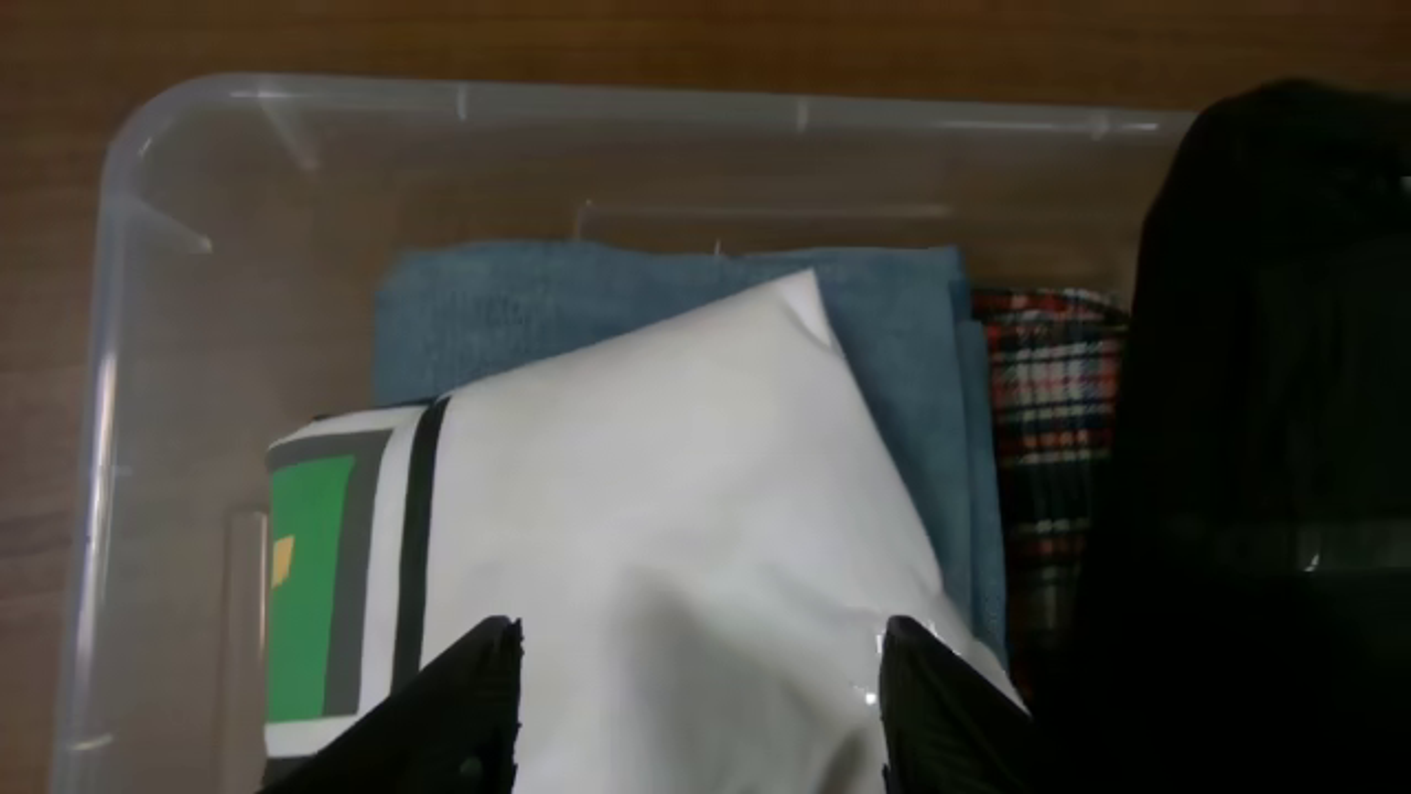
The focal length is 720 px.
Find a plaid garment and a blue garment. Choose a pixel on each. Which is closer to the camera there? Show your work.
Plaid garment: at (1048, 420), depth: about 23.7 cm
Blue garment: at (554, 312), depth: about 17.5 cm
Comparison: 17.5 < 23.7
Answer: blue garment
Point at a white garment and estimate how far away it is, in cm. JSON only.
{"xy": [664, 486], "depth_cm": 15.0}
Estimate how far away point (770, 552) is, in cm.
14.8
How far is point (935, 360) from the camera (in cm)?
18.0
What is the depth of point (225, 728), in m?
0.16
